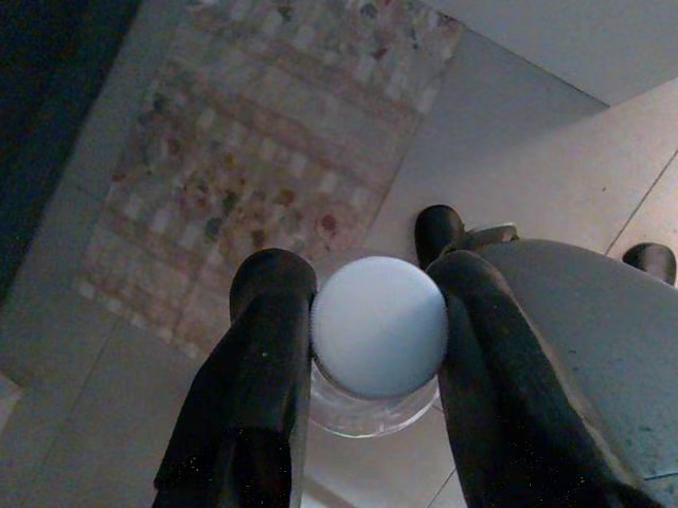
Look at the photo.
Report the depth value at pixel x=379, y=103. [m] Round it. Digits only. 0.61
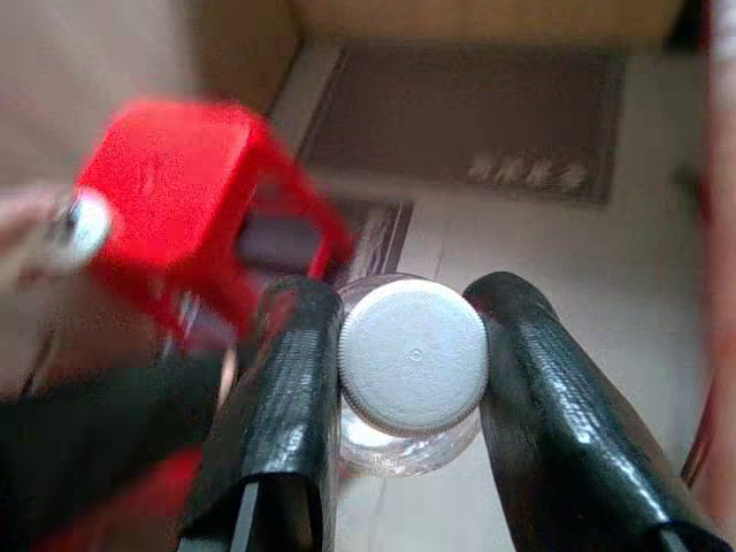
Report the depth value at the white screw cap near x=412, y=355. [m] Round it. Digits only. 0.08
